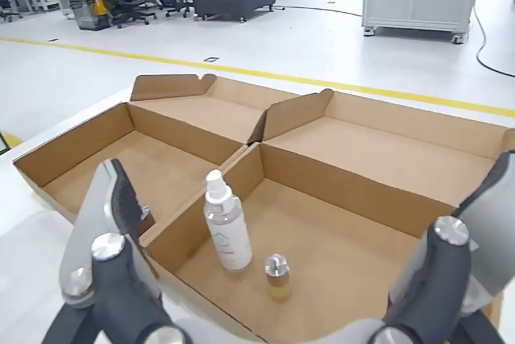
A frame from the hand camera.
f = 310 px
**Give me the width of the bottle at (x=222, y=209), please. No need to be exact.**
Around 37 mm

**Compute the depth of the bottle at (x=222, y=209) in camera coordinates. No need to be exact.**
Around 306 mm

